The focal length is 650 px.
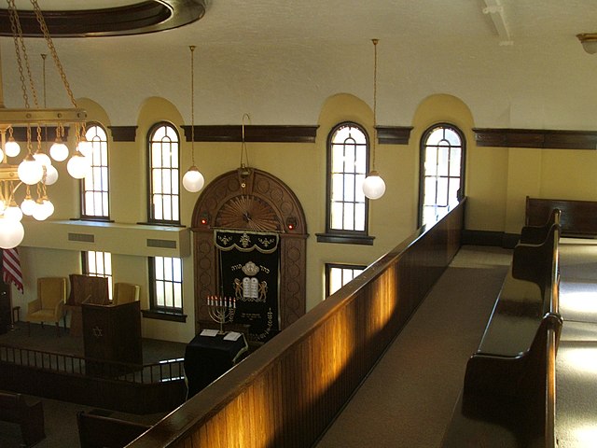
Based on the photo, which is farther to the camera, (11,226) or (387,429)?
(11,226)

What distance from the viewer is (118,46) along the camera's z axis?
9516 millimetres

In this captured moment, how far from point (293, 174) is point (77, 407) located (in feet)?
16.9

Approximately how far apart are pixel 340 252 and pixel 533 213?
3.33 meters

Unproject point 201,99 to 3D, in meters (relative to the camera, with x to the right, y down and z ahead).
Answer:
(-1.65, -2.13, 11.05)

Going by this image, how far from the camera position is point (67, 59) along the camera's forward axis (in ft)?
34.6

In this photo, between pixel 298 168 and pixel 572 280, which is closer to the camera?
pixel 572 280

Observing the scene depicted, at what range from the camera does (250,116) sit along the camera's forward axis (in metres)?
11.1

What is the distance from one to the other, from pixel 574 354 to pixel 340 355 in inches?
63.5

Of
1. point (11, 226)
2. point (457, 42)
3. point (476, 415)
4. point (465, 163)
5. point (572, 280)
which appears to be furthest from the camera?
point (465, 163)

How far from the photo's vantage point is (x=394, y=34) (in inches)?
309

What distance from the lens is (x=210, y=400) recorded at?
8.10 ft

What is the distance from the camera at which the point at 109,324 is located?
417 inches

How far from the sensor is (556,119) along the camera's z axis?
9.12 metres

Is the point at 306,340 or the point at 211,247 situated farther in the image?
the point at 211,247

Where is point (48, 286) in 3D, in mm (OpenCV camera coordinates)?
(-4917, 1222, 12734)

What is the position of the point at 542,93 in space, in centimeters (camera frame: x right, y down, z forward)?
(337, -180, 892)

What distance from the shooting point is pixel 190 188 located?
9.77 m

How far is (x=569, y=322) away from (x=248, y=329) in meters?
7.30

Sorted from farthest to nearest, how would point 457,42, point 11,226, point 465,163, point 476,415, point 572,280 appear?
1. point 465,163
2. point 457,42
3. point 572,280
4. point 11,226
5. point 476,415

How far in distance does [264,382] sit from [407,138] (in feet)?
26.7

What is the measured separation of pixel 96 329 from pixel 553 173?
24.7 ft

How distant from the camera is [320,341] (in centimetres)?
361
